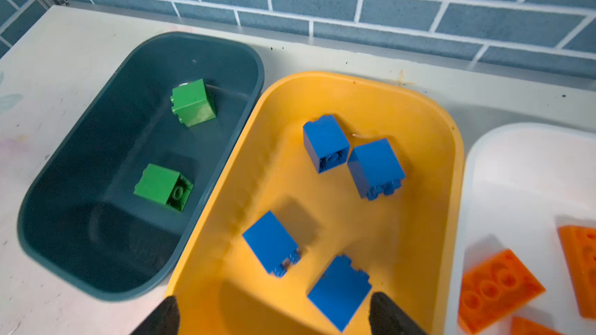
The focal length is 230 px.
1. Suppose the blue brick seen at column 342, row 288 and the green brick seen at column 193, row 107 swapped spots. In the image, which side of the green brick seen at column 193, row 107 would the blue brick seen at column 342, row 288 then be on: right or left?
left
2. If a laser pointer held at the blue brick seen at column 342, row 288 put its dot on the green brick seen at column 193, row 107, in which direction across the image was it shining, left or right?
left
